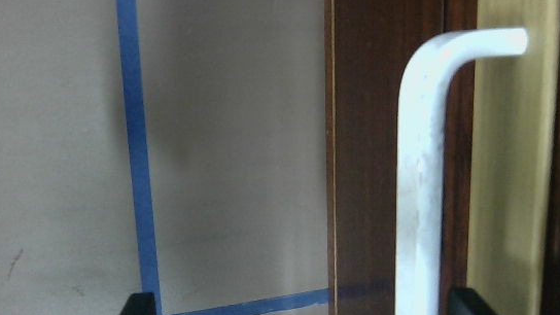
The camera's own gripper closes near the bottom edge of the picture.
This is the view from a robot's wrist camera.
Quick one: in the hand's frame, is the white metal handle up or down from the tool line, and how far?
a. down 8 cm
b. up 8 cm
b
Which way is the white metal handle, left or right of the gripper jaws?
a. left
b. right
b
